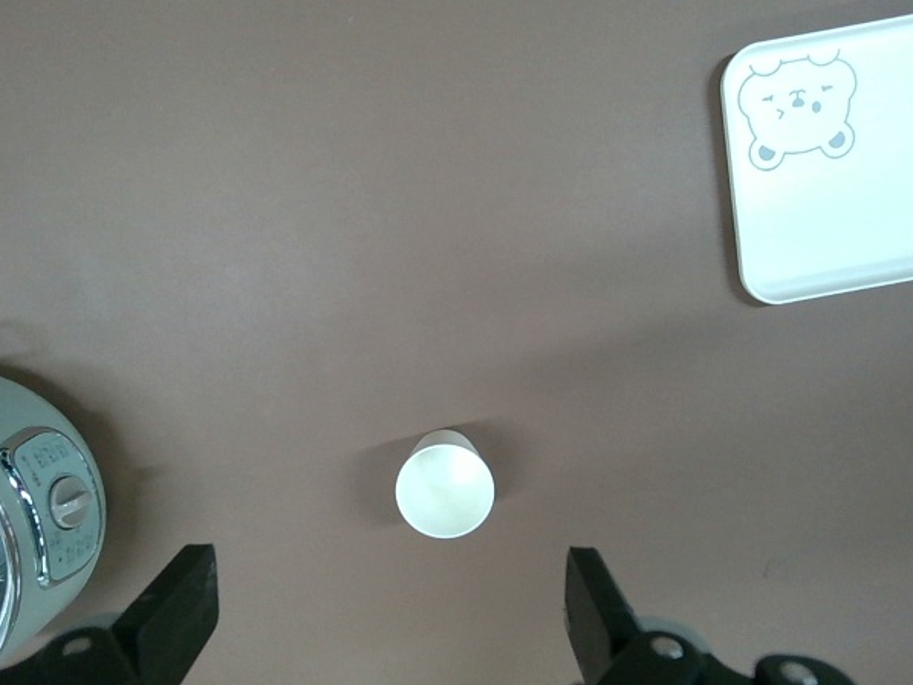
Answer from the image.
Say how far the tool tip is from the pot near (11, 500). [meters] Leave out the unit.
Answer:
0.380
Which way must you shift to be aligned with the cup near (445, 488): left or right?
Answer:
right
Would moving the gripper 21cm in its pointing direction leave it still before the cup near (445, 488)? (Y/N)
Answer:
Y.
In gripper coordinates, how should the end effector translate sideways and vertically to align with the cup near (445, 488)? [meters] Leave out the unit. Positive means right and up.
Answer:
0.023, -0.069
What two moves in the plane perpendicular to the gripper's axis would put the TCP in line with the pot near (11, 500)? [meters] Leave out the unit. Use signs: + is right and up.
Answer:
-0.284, -0.062
